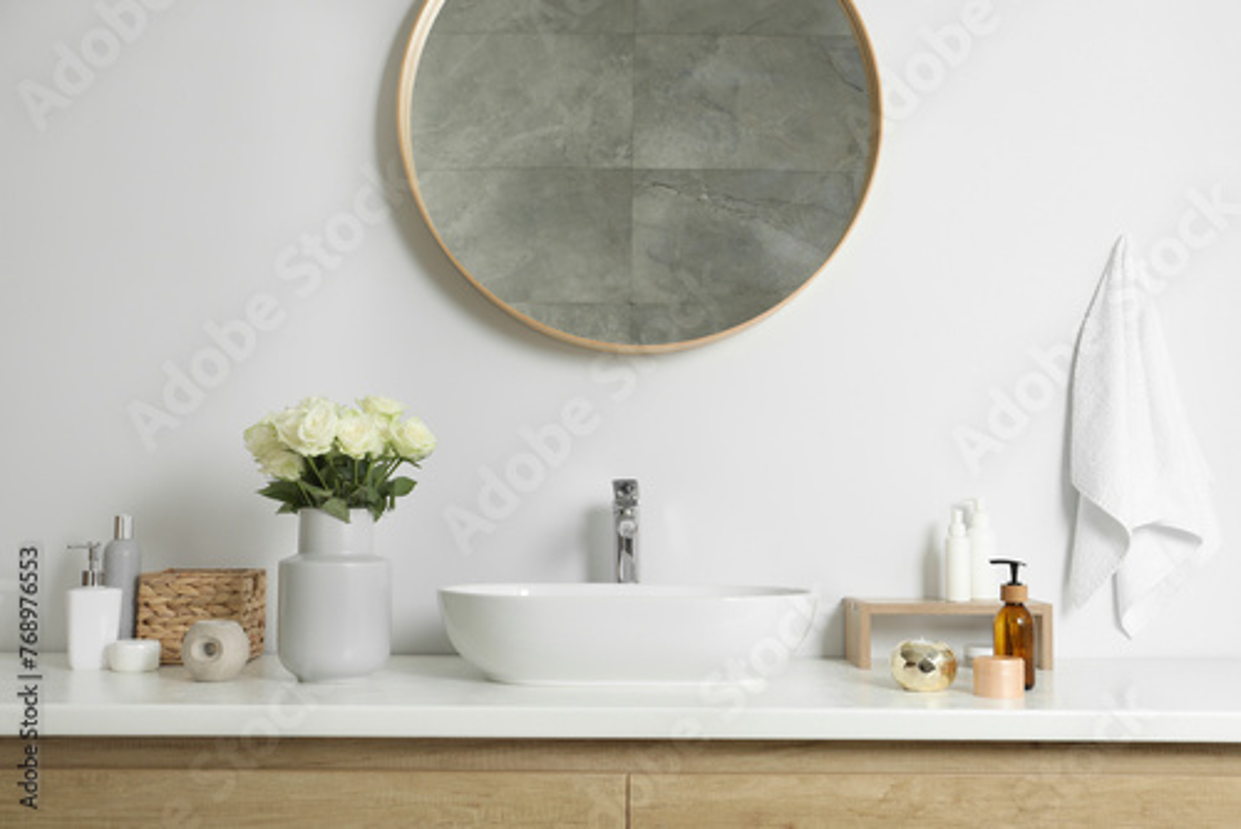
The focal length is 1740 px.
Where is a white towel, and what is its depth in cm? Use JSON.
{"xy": [1135, 455], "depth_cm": 253.8}
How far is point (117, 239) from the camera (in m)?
2.59
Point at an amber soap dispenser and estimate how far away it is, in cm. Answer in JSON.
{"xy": [1016, 621], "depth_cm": 230.7}
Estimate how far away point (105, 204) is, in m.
2.59
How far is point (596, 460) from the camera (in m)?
2.58
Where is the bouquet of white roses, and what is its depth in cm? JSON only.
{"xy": [338, 455], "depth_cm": 230.5}
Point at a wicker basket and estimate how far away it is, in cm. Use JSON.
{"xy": [199, 604], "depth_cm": 240.1}
